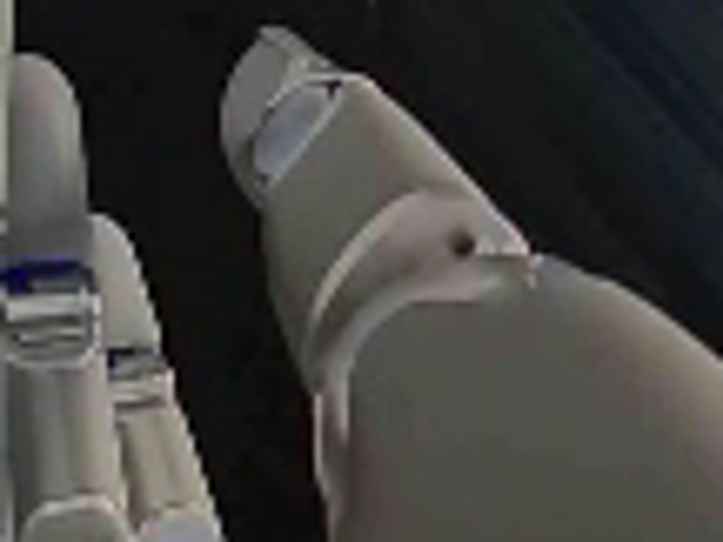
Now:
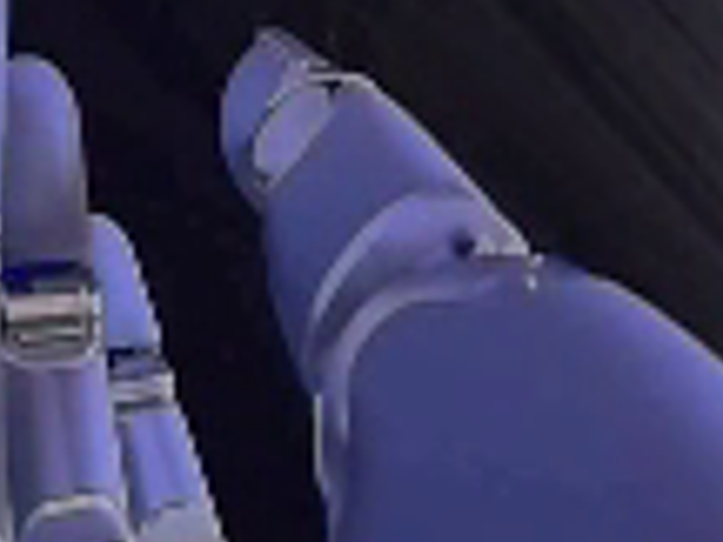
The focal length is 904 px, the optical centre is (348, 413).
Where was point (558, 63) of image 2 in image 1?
[597, 31]
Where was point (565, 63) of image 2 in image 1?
[604, 31]
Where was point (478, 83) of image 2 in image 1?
[518, 50]
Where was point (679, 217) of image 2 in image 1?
[717, 186]
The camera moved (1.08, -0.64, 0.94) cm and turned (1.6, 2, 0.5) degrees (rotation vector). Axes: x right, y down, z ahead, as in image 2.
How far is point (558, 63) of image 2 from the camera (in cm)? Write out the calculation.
Match in image 1: (597, 31)
Lens distortion: too large to triangulate
Estimated depth ≈ 154.0 cm
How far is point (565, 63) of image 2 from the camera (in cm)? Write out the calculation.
Match in image 1: (604, 31)
Lens distortion: too large to triangulate
Estimated depth ≈ 155.9 cm
